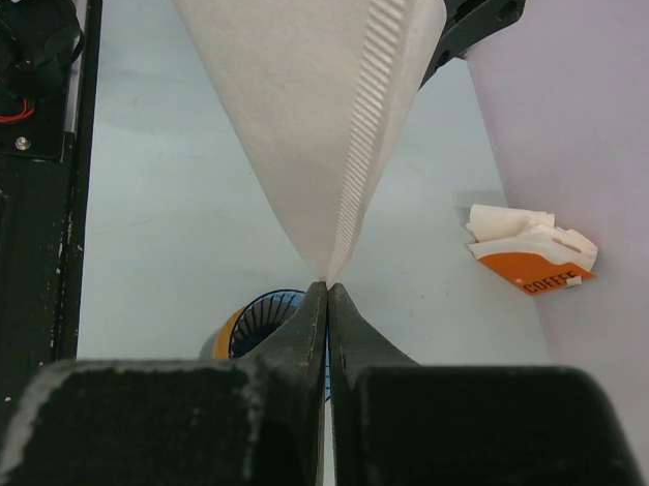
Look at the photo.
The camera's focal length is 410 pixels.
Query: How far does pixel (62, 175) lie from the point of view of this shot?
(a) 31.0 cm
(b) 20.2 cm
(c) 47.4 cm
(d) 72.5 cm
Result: (c)
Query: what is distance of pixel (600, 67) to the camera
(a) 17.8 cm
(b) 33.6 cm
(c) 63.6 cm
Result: (c)
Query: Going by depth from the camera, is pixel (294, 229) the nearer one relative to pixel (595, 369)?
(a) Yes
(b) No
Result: (a)
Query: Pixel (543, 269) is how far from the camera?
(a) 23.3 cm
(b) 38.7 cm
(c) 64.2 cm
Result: (c)
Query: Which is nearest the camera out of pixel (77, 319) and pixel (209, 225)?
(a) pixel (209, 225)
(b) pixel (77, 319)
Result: (b)
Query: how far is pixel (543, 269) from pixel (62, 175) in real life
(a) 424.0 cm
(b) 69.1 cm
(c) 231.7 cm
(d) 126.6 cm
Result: (b)
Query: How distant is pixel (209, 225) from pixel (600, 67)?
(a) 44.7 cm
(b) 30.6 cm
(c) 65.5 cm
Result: (c)
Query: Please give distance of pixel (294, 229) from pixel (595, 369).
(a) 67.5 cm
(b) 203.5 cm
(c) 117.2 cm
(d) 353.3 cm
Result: (a)
